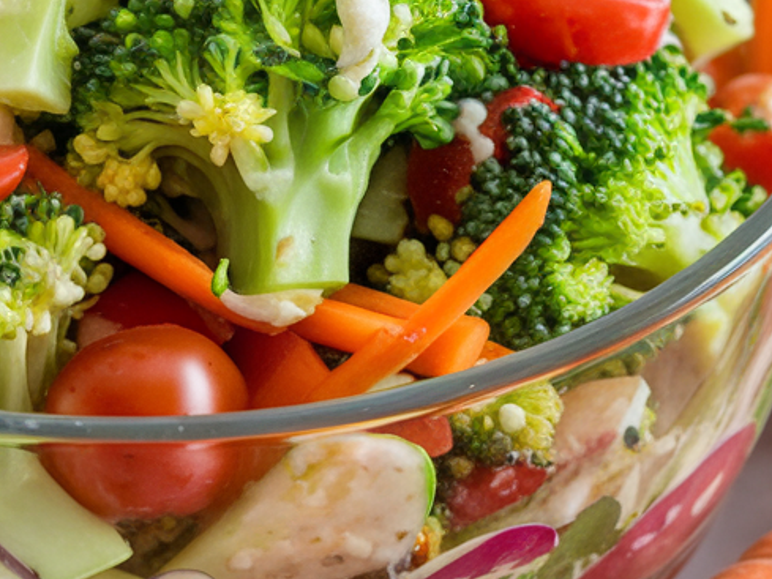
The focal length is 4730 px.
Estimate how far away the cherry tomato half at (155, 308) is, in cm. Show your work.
Endpoints: (76, 333), (234, 328)
Physical span ≈ 2.0 cm
Span in the image = √((234 − 76)² + (333 − 328)²) = 158 px
Depth = focal length × physical span ÷ span in the image = 4730 × 2.0 ÷ 158 = 59.9 cm
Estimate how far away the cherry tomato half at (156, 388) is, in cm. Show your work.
Endpoints: (45, 407), (247, 407)
Physical span ≈ 2.5 cm
Span in the image = 247 − 45 = 202 px
Depth = focal length × physical span ÷ span in the image = 4730 × 2.5 ÷ 202 = 58.5 cm
